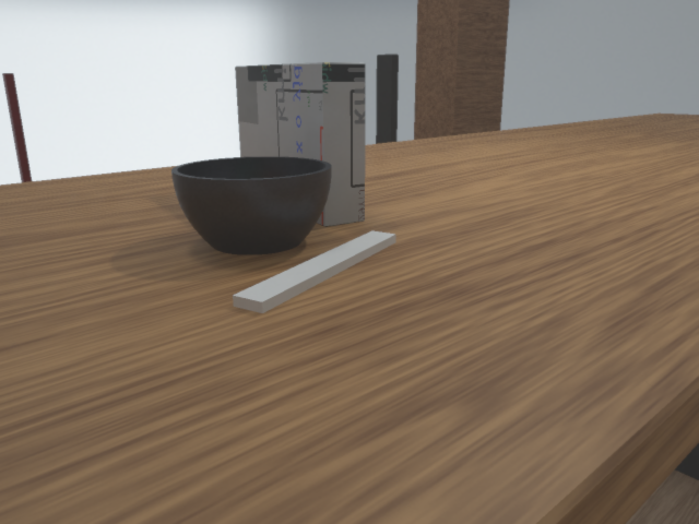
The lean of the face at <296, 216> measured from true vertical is 21°.
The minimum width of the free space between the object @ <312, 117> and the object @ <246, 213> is 0.7cm.
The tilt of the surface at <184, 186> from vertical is 4°.
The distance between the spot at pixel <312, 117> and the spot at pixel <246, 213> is 10.3cm.
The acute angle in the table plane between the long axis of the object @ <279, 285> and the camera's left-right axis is 59°.
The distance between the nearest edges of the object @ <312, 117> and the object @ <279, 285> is 4.0cm.
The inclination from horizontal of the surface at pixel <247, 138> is 90°.
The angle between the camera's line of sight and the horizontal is 18°.
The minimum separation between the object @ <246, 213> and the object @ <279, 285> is 2.1cm.
